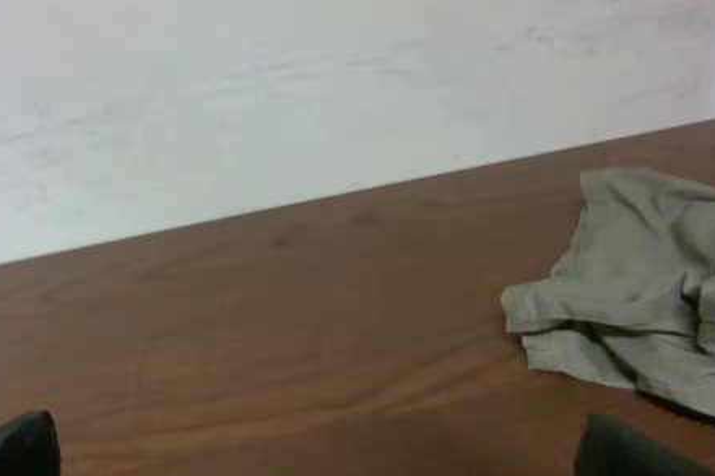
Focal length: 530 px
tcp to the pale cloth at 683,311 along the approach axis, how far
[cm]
16.5 centimeters
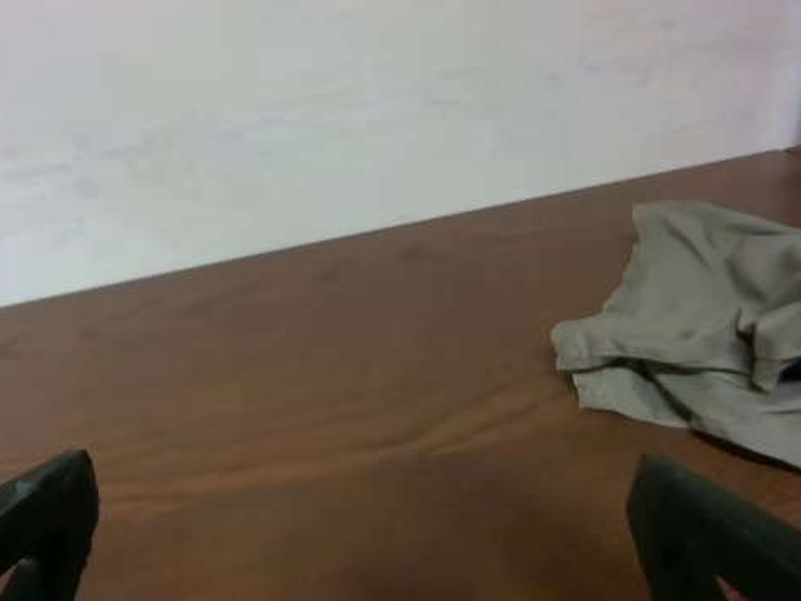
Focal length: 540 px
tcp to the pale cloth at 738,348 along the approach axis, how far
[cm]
16.5 centimeters
